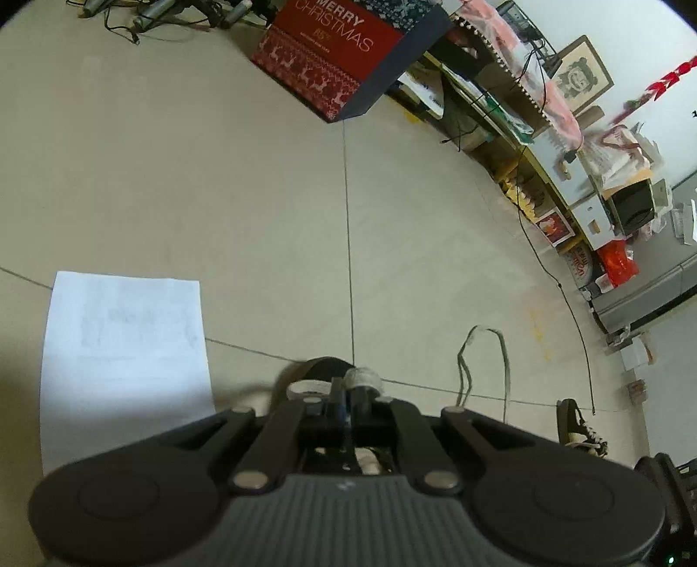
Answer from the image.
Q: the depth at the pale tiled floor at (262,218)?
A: 0.333 m or so.
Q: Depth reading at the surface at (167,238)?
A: About 0.254 m from the camera.
